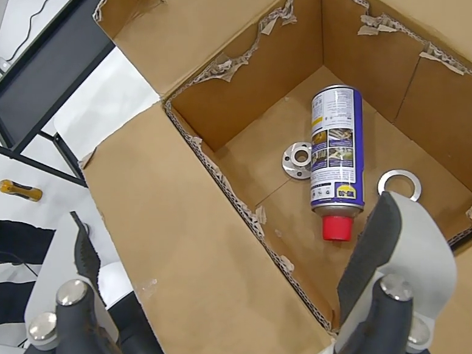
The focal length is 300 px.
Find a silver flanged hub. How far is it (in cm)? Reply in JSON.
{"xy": [296, 160], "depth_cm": 42.5}
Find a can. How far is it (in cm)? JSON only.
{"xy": [336, 107], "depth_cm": 37.5}
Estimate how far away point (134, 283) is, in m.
0.266
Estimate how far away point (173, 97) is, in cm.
35.0
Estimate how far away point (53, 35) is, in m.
1.043
